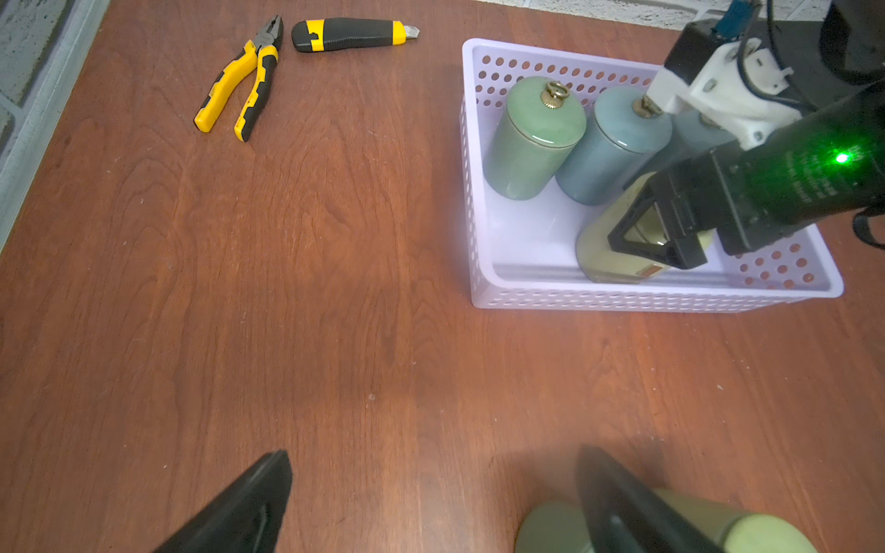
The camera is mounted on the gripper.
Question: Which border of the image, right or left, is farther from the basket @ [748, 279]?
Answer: left

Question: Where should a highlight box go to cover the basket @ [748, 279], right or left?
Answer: right

